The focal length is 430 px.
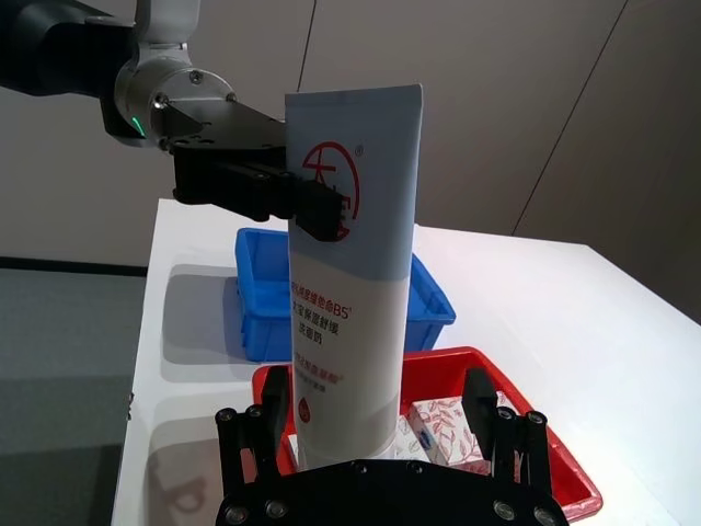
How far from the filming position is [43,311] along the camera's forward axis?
1.295 m

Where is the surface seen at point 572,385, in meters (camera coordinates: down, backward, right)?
(0.163, -0.582, 0.299)

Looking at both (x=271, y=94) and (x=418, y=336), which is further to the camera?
(x=271, y=94)

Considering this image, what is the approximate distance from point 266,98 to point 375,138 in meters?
1.271

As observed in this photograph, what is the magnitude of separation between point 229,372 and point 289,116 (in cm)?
34.4

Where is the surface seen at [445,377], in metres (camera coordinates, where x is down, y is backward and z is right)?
(0.114, -0.438, 0.094)

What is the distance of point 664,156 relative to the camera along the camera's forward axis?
1764 mm

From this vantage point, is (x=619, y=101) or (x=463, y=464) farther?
(x=619, y=101)

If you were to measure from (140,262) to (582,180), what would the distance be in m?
1.721

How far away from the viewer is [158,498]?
13.23 inches

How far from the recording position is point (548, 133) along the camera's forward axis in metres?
1.569

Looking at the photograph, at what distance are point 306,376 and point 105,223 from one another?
4.790 feet

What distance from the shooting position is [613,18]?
1396 mm

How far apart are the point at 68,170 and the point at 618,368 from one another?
4.859 ft

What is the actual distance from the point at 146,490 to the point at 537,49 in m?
1.575

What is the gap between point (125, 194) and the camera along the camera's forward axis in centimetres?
136.4

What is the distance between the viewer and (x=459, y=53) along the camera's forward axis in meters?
1.341

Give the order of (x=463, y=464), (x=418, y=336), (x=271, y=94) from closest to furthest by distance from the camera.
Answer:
(x=463, y=464), (x=418, y=336), (x=271, y=94)

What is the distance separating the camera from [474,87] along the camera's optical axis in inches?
55.42

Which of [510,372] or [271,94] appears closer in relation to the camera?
[510,372]

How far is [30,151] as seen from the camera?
123.7 centimetres

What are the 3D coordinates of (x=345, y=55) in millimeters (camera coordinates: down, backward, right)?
(-625, -1274, -21)

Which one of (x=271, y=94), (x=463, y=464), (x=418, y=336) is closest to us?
(x=463, y=464)
